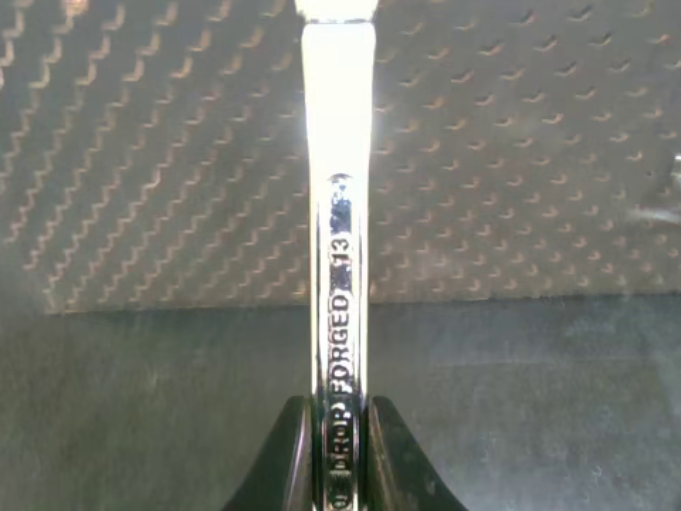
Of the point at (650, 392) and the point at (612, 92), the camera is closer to the point at (612, 92).
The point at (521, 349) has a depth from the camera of 32.4cm.
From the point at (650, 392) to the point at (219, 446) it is 28.6cm.
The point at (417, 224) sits 30.0cm from the camera.
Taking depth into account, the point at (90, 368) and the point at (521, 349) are 31.2cm apart.
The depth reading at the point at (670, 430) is 29.2cm.
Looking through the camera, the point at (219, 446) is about 30.0cm away.
